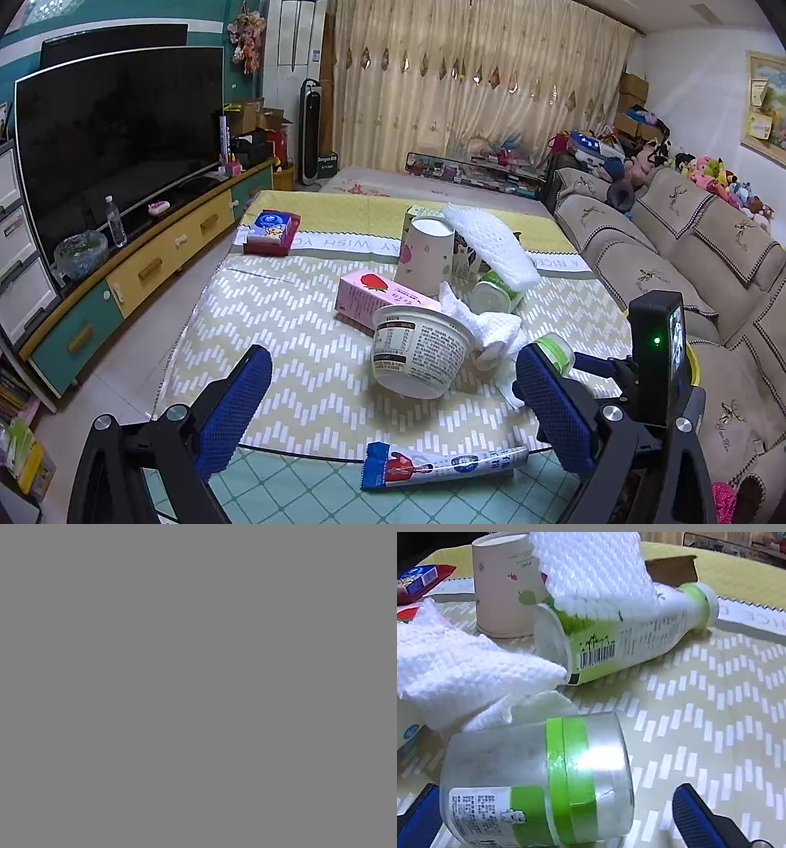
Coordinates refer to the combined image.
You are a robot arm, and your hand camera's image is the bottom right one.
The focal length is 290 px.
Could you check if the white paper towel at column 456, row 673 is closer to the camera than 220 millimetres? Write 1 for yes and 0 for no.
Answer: 1
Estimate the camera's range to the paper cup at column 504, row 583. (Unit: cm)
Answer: 21.9 centimetres
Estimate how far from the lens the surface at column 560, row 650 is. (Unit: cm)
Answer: 17.1 centimetres
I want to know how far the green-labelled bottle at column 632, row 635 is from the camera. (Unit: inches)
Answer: 7.0 inches
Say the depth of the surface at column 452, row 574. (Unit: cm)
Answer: 40.3 centimetres
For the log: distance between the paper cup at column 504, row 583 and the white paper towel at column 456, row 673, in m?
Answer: 0.130 metres
